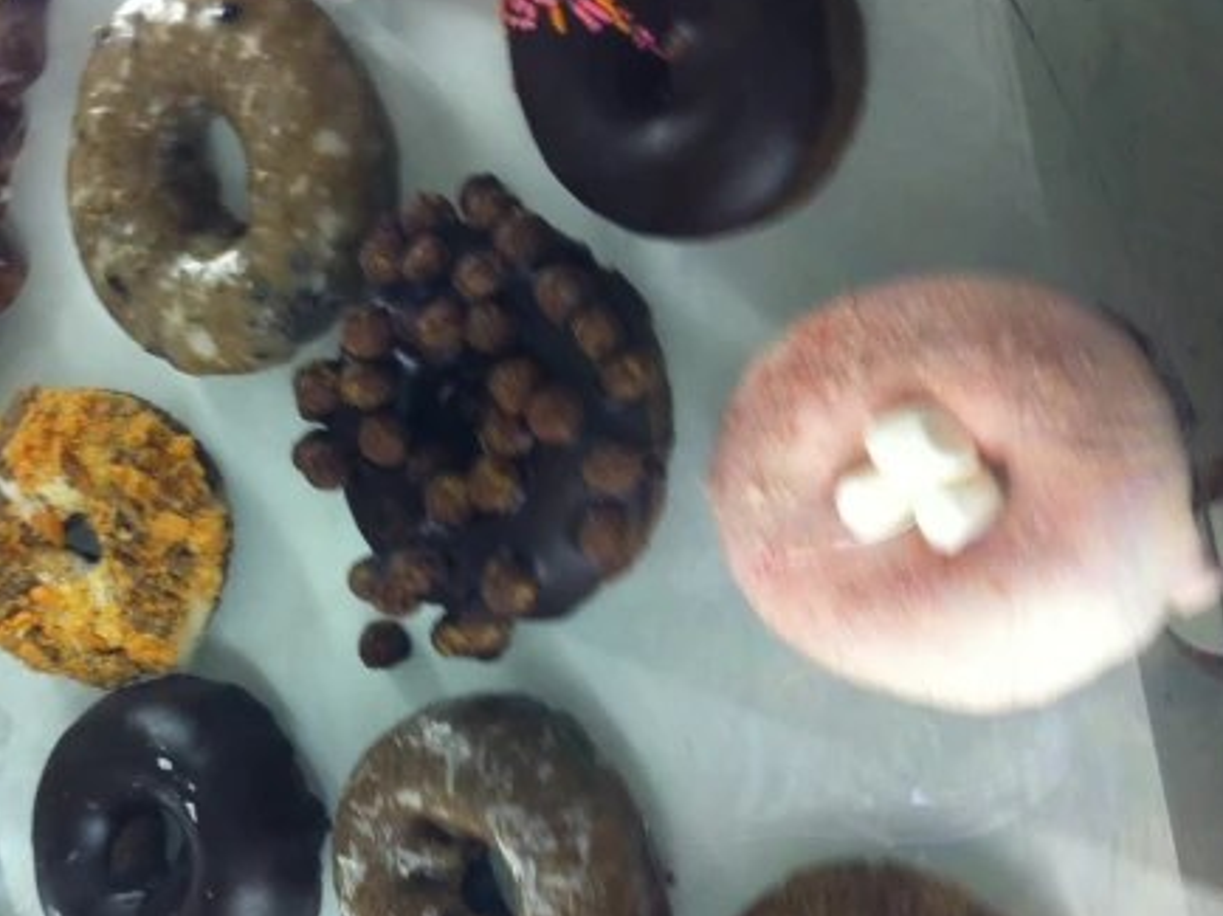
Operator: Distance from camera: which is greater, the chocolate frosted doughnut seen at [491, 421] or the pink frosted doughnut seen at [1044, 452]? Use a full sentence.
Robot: Of the chocolate frosted doughnut seen at [491, 421] and the pink frosted doughnut seen at [1044, 452], the one sitting further away is the chocolate frosted doughnut.
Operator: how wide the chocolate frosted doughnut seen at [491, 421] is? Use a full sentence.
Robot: The width of the chocolate frosted doughnut seen at [491, 421] is 76 millimetres.
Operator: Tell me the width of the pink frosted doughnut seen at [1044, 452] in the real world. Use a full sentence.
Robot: The width of the pink frosted doughnut seen at [1044, 452] is 86 millimetres.
